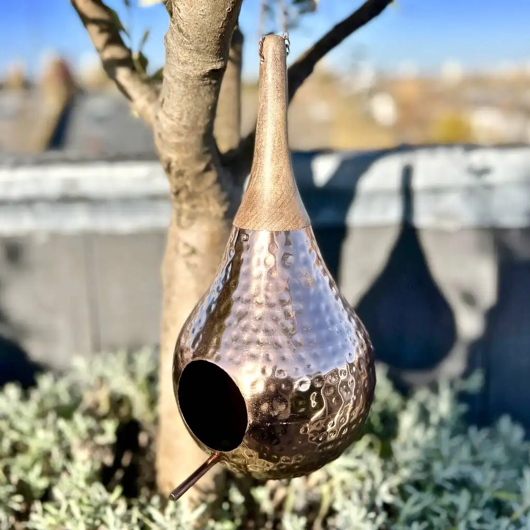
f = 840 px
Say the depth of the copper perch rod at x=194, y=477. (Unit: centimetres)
About 55.5 cm.
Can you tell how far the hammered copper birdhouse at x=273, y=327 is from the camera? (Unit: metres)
About 0.537 m.
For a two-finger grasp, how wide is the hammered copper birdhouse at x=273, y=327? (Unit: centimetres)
About 11.7 cm.
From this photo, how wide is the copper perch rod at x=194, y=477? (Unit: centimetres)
About 0.6 cm.
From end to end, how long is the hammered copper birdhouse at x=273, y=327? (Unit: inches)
About 11.2 in.
